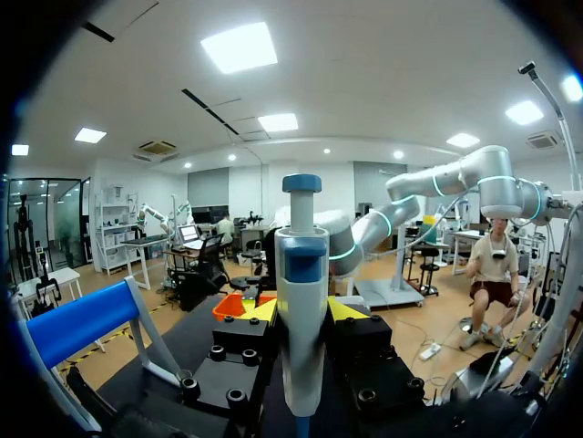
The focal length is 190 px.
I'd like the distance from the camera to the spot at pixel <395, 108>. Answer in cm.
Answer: 219.9 cm
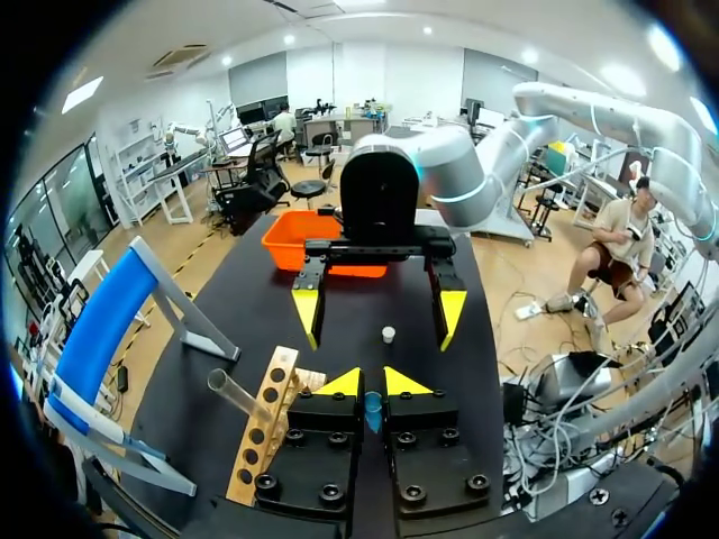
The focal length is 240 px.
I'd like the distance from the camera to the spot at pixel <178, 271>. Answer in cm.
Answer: 168.7 cm
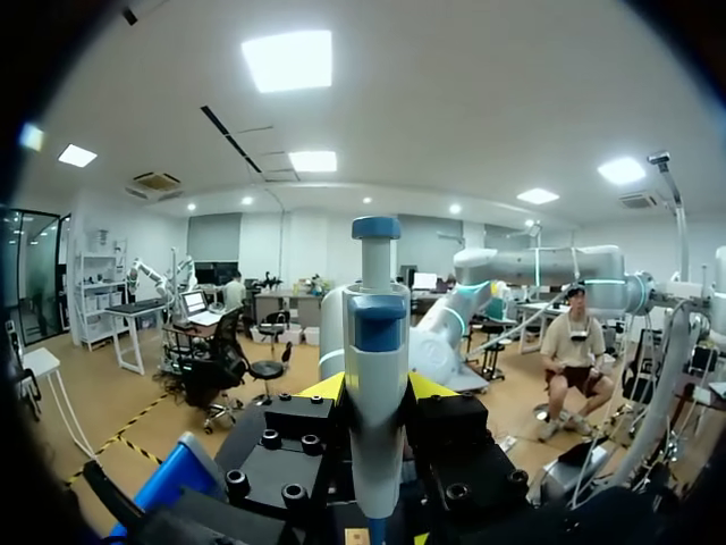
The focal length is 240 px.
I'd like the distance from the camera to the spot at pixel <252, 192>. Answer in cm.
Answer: 356.3 cm
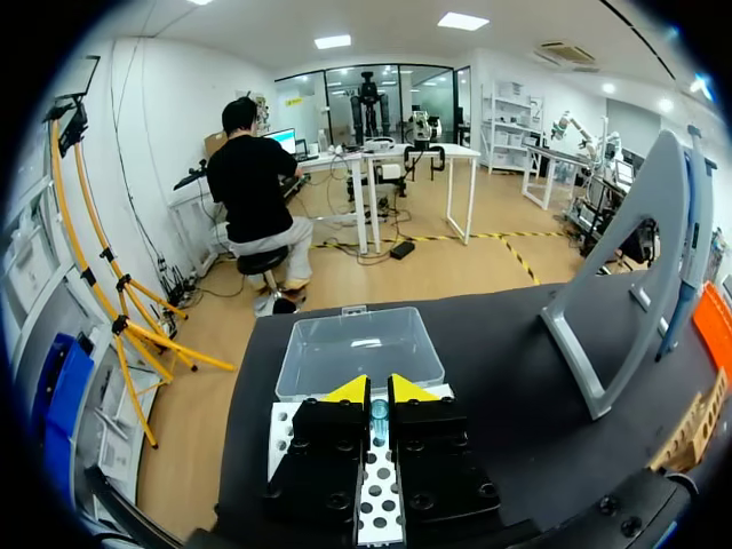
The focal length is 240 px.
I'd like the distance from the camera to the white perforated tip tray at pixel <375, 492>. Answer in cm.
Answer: 10.5 cm
